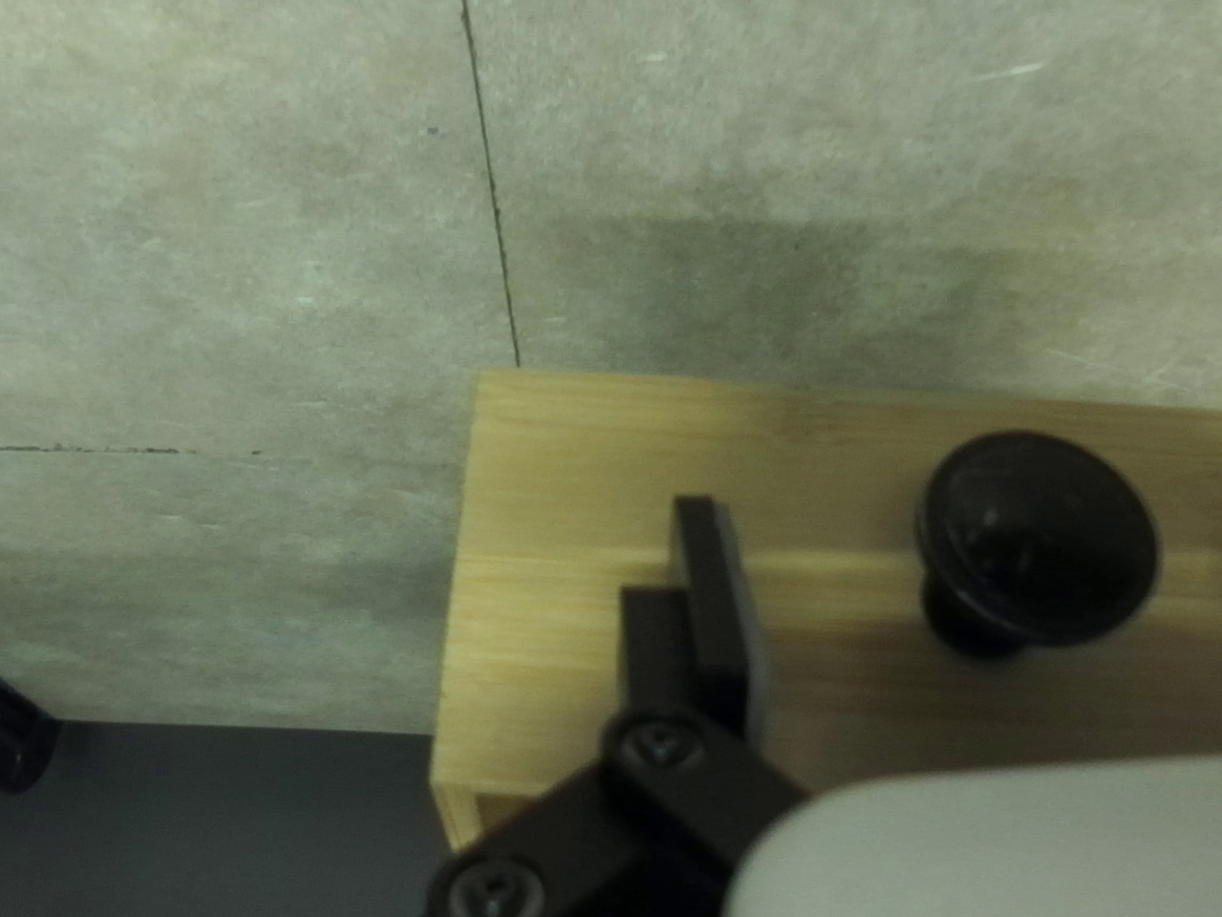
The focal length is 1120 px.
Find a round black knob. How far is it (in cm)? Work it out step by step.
Pixel: (1036, 537)
Opposite edges: (1025, 431), (1048, 646)
Size in pixels = √((1048 - 1025)² + (646 - 431)²) = 216 px
Physical size ≈ 3.2 cm
Distance from the camera = focal length × physical size / size in pixels = 1120 × 3.2 / 216 = 16.6 cm
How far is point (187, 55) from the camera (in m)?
0.240
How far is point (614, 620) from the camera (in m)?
0.178
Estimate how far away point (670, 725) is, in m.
0.108
